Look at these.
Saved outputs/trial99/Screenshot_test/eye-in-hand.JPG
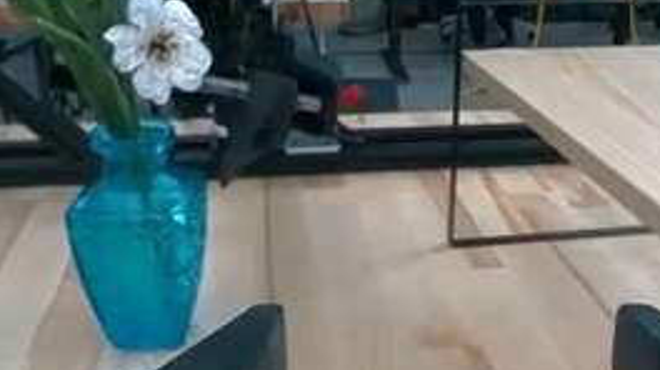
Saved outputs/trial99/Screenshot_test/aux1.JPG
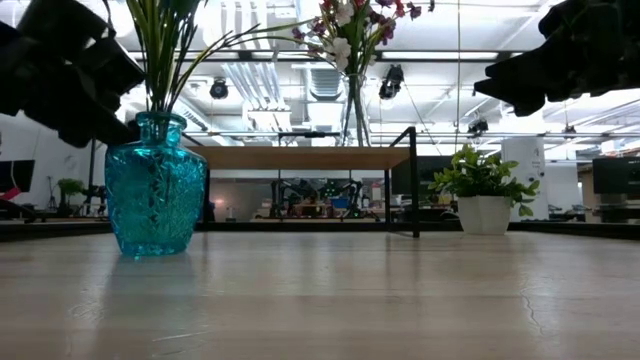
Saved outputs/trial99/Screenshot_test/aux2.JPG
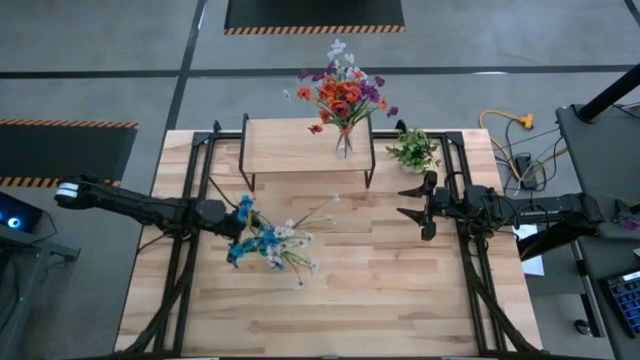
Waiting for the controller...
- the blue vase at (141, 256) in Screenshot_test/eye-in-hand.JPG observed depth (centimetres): 43.8
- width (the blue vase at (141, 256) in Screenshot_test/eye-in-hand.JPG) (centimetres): 7.3
